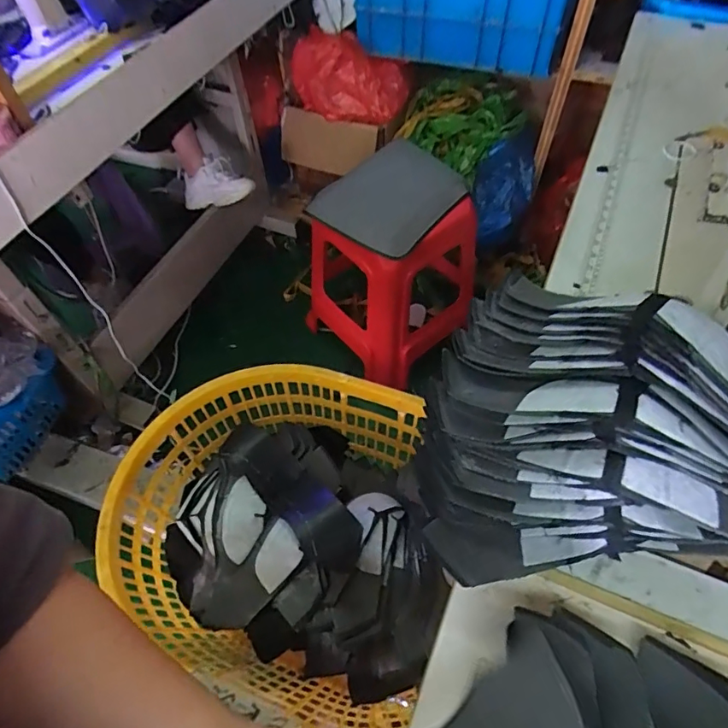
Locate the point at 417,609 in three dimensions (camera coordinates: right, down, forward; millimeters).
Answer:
(75, 345, 692)

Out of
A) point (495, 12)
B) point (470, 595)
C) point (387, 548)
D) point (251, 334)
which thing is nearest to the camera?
point (470, 595)

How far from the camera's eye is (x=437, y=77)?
4.737 feet

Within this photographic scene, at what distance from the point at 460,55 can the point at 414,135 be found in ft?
0.871

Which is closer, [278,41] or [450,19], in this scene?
[450,19]

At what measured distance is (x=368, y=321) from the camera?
1.309 meters

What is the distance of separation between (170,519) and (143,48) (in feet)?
3.194

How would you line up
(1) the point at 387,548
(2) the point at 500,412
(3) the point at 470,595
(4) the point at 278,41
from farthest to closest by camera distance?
(4) the point at 278,41
(1) the point at 387,548
(3) the point at 470,595
(2) the point at 500,412

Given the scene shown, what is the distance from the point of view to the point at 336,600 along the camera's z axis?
2.373 ft

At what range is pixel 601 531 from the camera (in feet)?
1.410

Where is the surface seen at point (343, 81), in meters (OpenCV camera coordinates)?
(-0.057, -0.800, 1.397)

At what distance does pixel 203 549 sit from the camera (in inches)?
30.70

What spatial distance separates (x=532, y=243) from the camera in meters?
1.559

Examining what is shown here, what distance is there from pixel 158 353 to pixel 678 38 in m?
1.467

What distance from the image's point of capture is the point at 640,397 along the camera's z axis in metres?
0.365

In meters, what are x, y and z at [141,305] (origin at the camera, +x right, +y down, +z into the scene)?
(-0.625, -0.164, 1.384)

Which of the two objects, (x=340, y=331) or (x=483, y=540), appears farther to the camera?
(x=340, y=331)

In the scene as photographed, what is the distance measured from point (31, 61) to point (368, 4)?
0.791 meters

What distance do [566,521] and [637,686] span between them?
127 mm

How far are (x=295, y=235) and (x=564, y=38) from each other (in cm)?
100.8

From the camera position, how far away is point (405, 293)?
1.175 m

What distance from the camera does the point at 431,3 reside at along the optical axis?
1076 mm

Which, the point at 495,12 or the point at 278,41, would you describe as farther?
the point at 278,41
